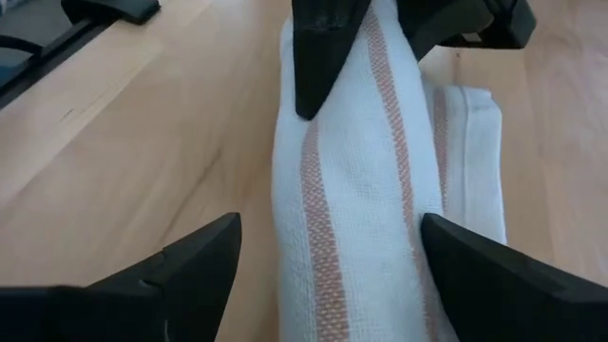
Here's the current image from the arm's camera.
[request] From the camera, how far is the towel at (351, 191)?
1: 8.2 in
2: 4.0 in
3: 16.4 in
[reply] 2
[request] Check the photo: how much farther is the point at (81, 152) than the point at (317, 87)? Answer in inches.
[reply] 0.9 in.
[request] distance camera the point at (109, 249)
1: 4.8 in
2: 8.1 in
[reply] 1
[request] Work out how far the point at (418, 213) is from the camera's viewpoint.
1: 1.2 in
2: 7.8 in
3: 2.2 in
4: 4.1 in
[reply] 4
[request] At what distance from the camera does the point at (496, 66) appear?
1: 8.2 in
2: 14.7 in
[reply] 1
